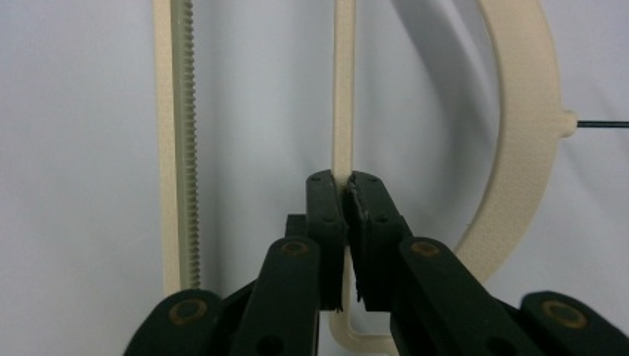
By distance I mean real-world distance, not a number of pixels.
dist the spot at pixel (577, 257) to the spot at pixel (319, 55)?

about 0.133m

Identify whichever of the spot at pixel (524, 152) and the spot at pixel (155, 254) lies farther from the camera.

the spot at pixel (155, 254)

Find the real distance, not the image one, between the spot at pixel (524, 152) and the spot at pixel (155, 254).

about 0.132m

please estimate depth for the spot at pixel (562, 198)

about 0.130m

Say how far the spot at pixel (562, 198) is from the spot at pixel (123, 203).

about 0.176m

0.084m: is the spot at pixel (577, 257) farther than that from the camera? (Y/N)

Y

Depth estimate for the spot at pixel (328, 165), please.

about 0.126m

